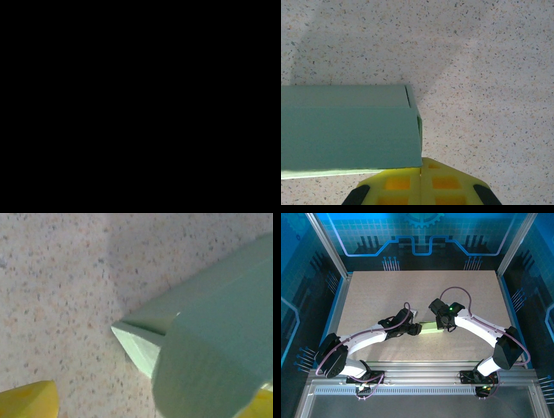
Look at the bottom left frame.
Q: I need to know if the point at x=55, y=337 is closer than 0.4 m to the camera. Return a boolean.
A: True
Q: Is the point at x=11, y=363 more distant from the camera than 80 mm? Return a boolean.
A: True
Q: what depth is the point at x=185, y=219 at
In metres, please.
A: 0.217 m
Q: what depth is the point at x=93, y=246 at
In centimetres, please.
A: 19.6 cm
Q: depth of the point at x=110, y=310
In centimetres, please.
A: 19.2 cm
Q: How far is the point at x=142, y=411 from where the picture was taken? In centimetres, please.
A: 18.6 cm
